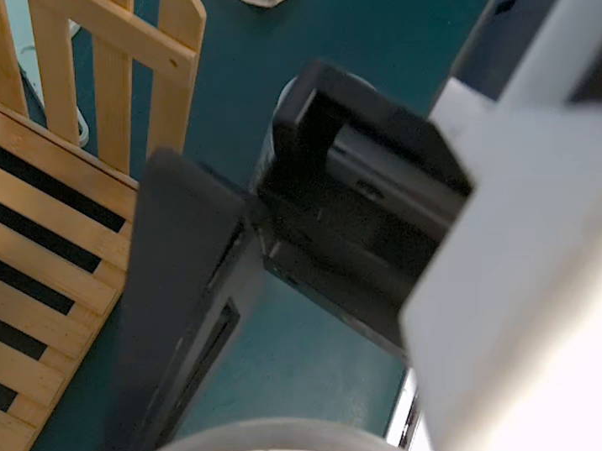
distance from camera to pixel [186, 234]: 109 mm
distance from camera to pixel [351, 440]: 80 mm
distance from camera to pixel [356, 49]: 519 mm
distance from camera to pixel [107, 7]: 278 mm
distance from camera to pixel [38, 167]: 367 mm
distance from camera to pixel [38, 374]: 306 mm
